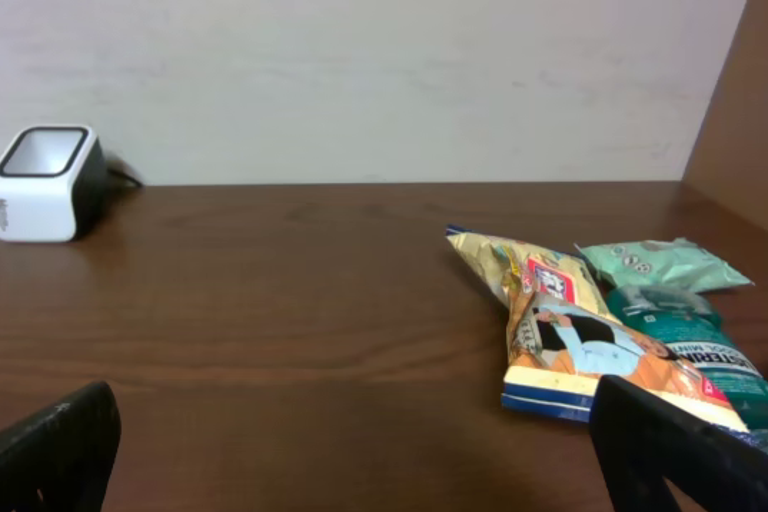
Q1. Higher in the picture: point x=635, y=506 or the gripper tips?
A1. the gripper tips

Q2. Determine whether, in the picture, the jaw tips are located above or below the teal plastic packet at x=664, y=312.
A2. below

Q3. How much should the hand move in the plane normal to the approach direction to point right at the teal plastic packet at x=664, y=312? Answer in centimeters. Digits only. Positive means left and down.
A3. [-23.2, 10.8]

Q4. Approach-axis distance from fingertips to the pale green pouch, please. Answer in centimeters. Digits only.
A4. 29.4

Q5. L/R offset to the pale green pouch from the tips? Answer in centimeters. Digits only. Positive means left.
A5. -25.3

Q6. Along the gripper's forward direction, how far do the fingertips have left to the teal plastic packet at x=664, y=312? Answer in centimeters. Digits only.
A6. 22.1

